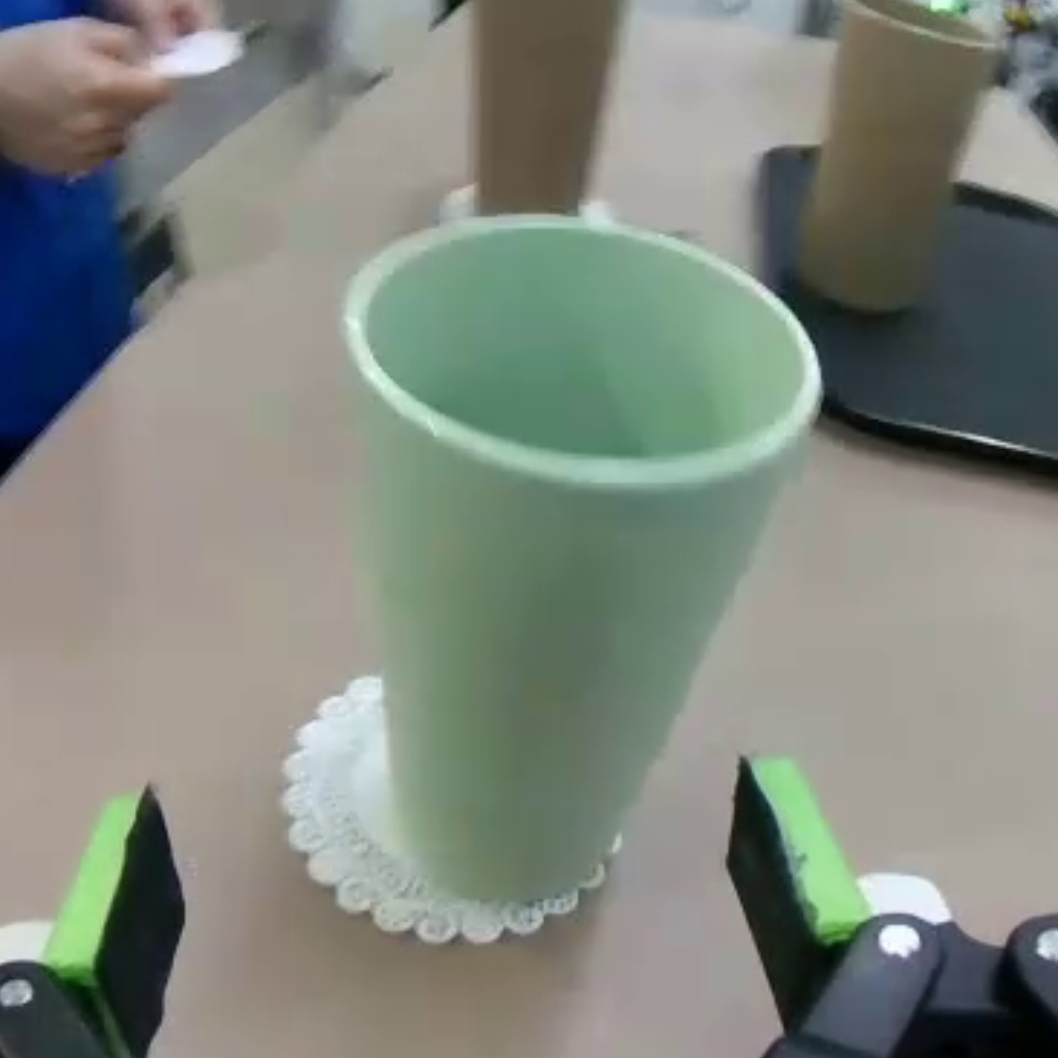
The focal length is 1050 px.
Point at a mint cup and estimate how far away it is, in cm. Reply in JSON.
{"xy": [565, 550], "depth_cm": 17.0}
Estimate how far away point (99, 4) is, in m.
0.636
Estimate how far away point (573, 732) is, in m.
0.212
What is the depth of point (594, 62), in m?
0.507
